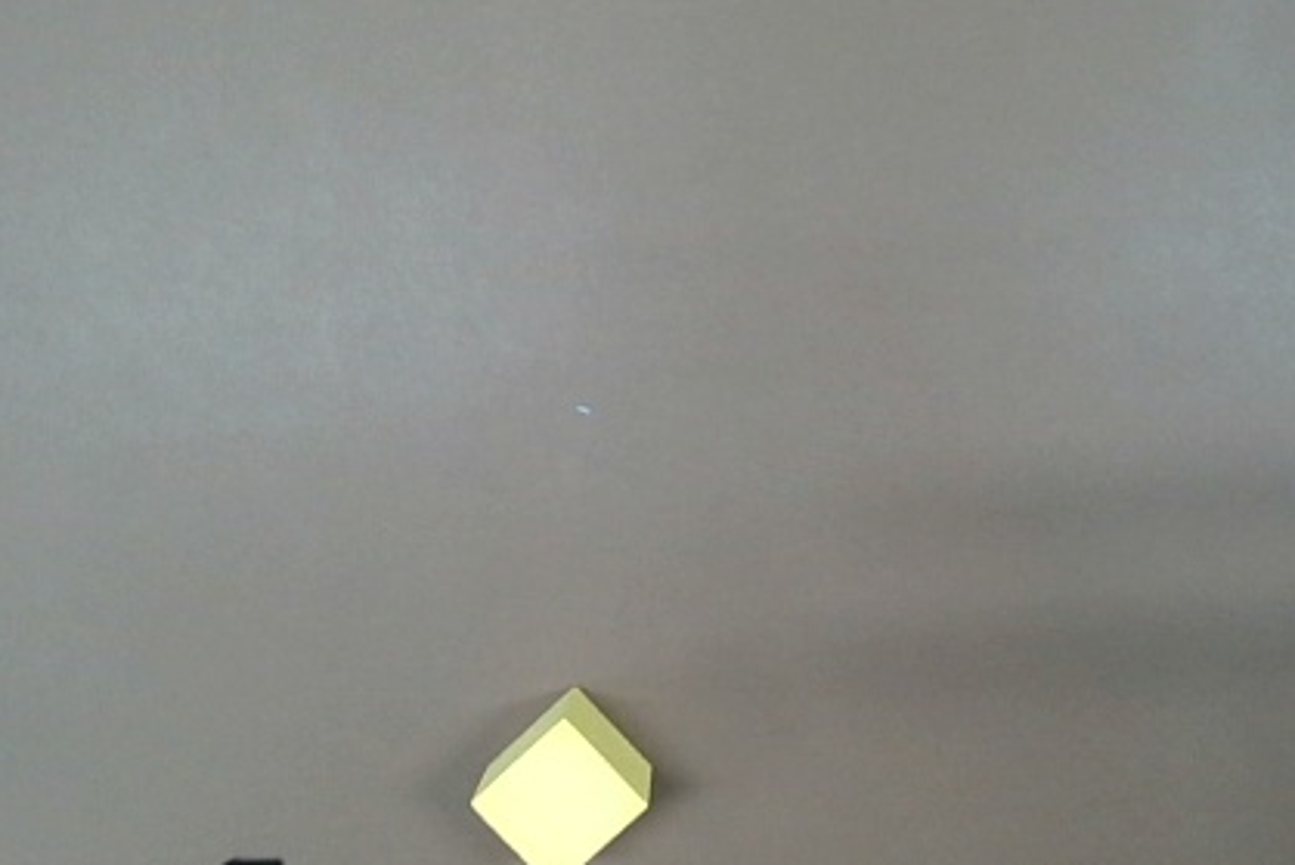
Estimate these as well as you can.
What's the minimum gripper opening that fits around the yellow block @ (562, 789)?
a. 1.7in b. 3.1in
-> b
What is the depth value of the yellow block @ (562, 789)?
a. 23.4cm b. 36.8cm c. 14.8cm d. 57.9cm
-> d
